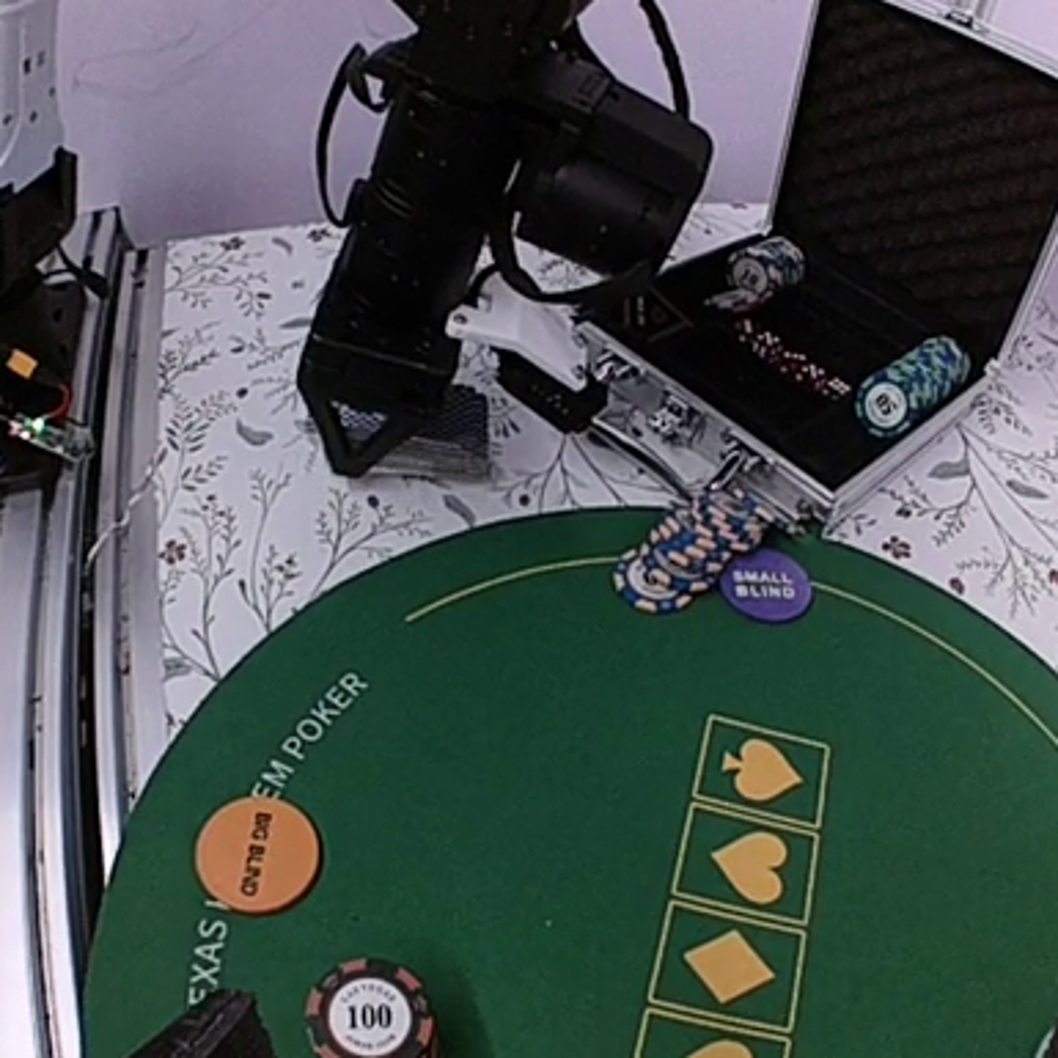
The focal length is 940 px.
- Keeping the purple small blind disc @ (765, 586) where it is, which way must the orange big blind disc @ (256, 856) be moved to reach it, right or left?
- right
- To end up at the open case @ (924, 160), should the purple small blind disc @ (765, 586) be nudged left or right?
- right
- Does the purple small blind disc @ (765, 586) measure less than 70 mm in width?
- yes
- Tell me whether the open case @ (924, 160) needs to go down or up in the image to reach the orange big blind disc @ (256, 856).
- down
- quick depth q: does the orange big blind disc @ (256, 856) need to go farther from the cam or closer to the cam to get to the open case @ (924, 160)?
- farther
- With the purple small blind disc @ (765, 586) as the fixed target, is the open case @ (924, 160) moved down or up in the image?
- down
